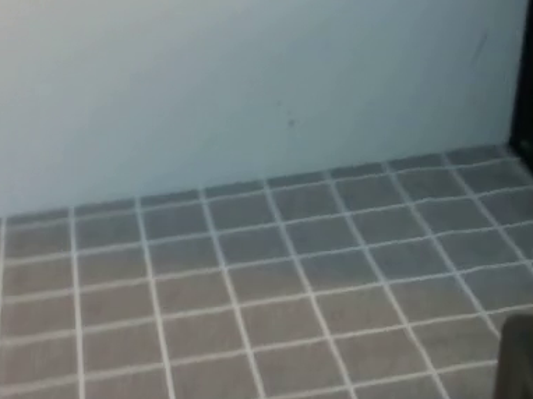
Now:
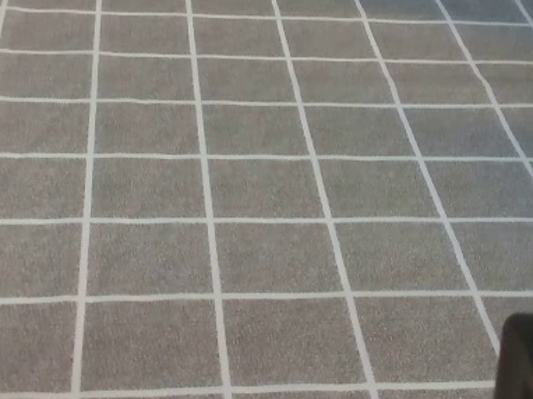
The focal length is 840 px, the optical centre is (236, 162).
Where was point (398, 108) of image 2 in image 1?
[349, 389]
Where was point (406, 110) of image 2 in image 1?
[357, 390]
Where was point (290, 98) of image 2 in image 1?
[255, 395]
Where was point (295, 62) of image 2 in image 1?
[255, 353]
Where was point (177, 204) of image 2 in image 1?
out of view
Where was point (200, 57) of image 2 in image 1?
[172, 364]
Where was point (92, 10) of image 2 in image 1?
[73, 329]
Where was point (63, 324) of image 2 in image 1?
out of view
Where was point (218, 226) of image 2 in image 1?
out of view
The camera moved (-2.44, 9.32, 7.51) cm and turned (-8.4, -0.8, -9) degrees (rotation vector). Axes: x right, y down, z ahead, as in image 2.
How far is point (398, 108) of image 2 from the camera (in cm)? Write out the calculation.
Same point in image 1: (349, 389)
Lens distortion: small
With the camera's turn undone = (349, 389) rotated by (8.4, 0.8, 9) degrees = (331, 277)
Parallax in y = 277 - 108 = 169 px
Pixels from centre = 277 - 162 = 115 px
Depth = (focal length * move down - pixels from centre * move ahead) / parallax = (840 * 9.32 - 115 * 7.51) / 169 = (7828.8 - 863.65) / 169 = 6965.15 / 169 = 41.2 cm
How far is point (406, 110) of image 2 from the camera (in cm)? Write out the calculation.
Same point in image 1: (357, 390)
Lens distortion: small
With the camera's turn undone = (357, 390) rotated by (8.4, 0.8, 9) degrees = (339, 279)
Parallax in y = 279 - 110 = 169 px
Pixels from centre = 279 - 162 = 117 px
Depth = (focal length * move down - pixels from centre * move ahead) / parallax = (840 * 9.32 - 117 * 7.51) / 169 = (7828.8 - 878.67) / 169 = 6950.13 / 169 = 41.1 cm
